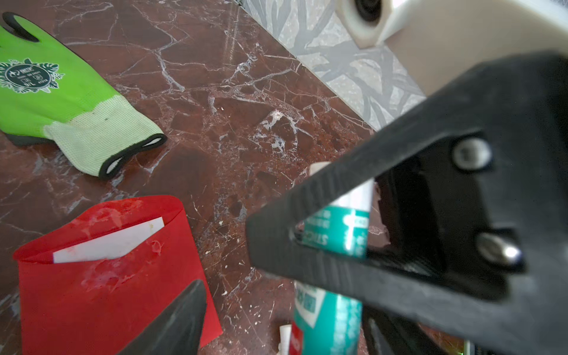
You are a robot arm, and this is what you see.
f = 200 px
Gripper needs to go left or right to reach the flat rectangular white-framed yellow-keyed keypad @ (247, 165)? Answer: I can't see the flat rectangular white-framed yellow-keyed keypad here.
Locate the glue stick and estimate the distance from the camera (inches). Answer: (337, 233), 2.5 in
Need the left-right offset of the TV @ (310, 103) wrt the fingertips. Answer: This photo doesn't show any TV.
